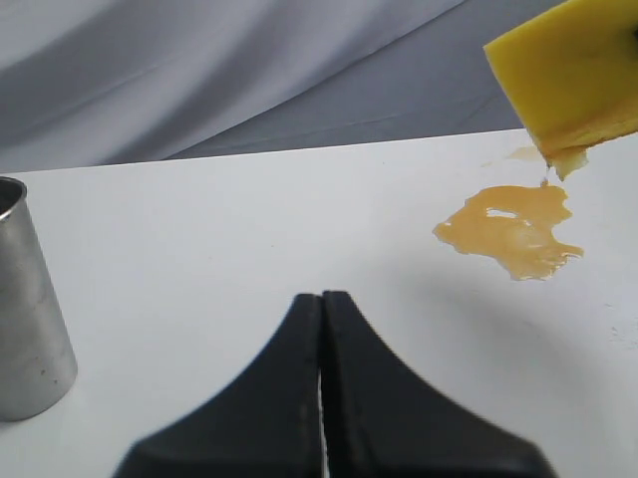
Compare the depth of the spot at <81, 417> and the spot at <519, 248>. Which is farther?
=> The spot at <519, 248>.
What's the depth to the spot at <324, 275>?
=> 15.9 in.
Camera distance of the spot at <170, 407>?
=> 12.3 in.
Need the closer of the spot at <467, 286> and the spot at <333, 90> to the camera.
=> The spot at <467, 286>.
What's the depth of the spot at <627, 412> in this frame?
=> 11.1 in.
Determine the distance from the spot at <627, 412> to the spot at <170, 407>.
=> 10.6 in.
how far the spot at <324, 275> from the spot at <467, 286>
=> 4.4 in.
